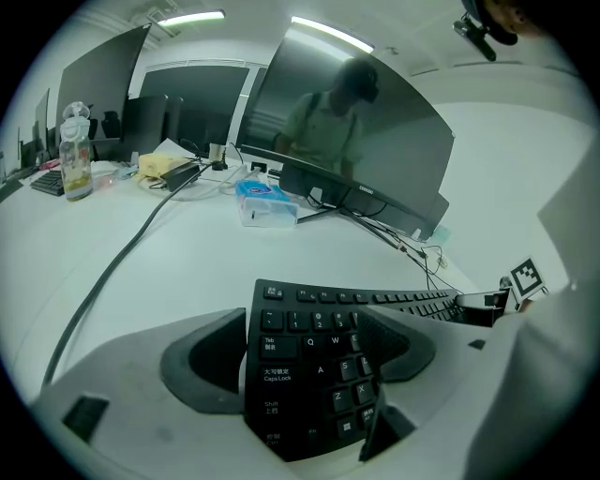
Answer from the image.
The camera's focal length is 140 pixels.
Next, the distance between the point at (247, 141) and the curved monitor at (357, 142). Answer in centimetres. Just the number.

23.7

Measure how far the point at (331, 110) and the point at (326, 254) are from each other. Answer in centimetres. Just the number.

29.5

whether the point at (348, 176) is farther from the viewer than the point at (277, 258)
Write 1 for yes and 0 for no.

1

Which one is deeper in the image, the curved monitor at (357, 142) or the point at (400, 242)?

point at (400, 242)

Range to the point at (275, 116) in centimetres? Just the number.

22.2

Is the camera more than 44 cm away from the point at (247, 141)? Write 1 for yes and 0 for no.

0

How long would a straight line from the point at (275, 116) to the point at (348, 176) be in centimetres? Just the number.

20.2

